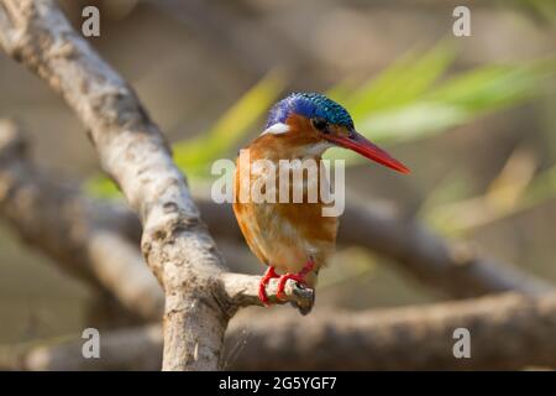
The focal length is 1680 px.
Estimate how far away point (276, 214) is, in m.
0.67
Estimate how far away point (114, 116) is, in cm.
79.6
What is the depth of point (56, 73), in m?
0.83
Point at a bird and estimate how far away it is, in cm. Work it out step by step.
Location: (297, 220)
Endpoints: (269, 305), (319, 94)
Size in pixels = √((319 - 269)² + (305 - 94)²) = 217 px
Actual size ≈ 8.8 cm
Depth = focal length × actual size / size in pixels = 1680 × 8.8 / 217 = 68.1 cm
